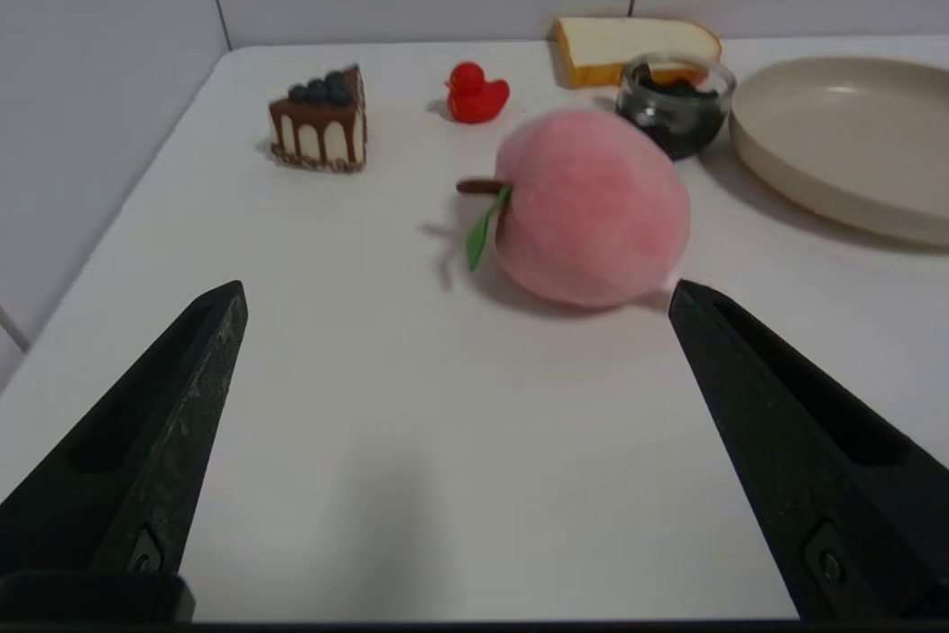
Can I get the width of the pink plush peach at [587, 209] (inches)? around 4.0 in
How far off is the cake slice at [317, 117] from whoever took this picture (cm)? around 40.9 cm
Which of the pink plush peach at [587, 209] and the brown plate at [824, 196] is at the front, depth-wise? the pink plush peach
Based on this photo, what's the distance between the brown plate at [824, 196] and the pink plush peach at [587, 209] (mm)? around 179 mm
